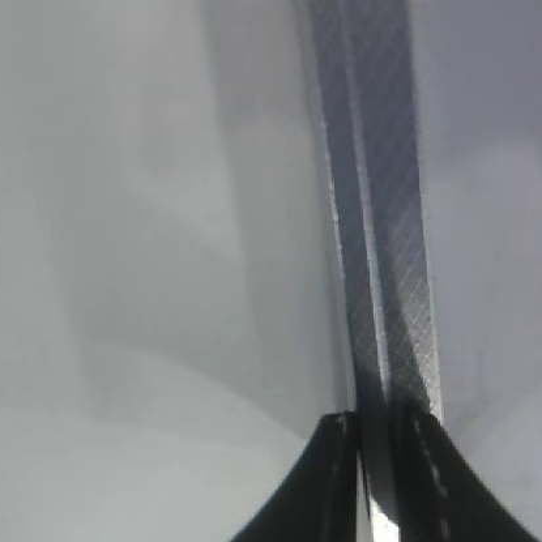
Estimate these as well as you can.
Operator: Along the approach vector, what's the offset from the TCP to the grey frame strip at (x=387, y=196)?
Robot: about 0.8 cm
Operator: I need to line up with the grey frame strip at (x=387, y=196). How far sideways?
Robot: right by 0.1 cm
